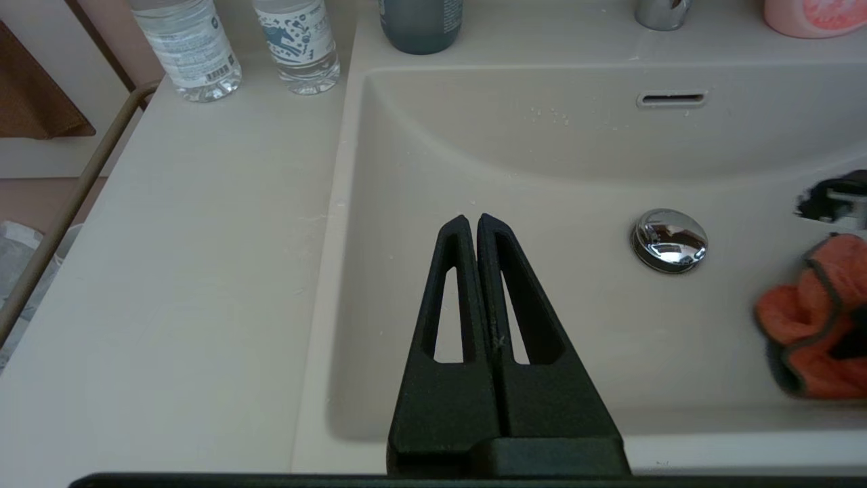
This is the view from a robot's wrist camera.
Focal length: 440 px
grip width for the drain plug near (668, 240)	2.7 inches
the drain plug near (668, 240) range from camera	16.7 inches
